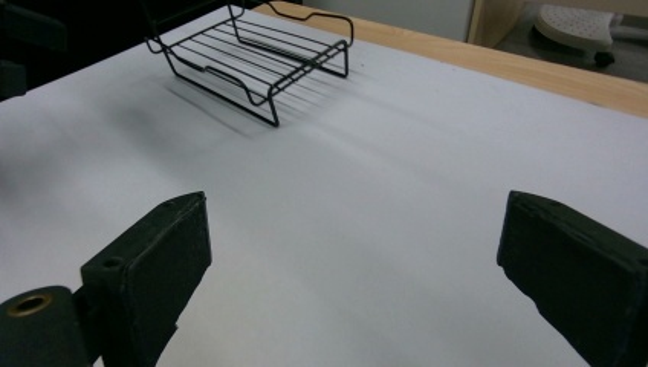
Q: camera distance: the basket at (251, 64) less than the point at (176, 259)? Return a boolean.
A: False
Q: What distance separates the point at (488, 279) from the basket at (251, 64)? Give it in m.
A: 0.355 meters
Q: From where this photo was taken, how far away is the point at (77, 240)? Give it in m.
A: 0.248 meters
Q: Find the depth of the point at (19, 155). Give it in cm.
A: 33.5 centimeters
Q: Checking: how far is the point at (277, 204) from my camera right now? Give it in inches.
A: 10.0 inches
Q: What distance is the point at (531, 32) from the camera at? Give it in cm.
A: 160.9 centimeters
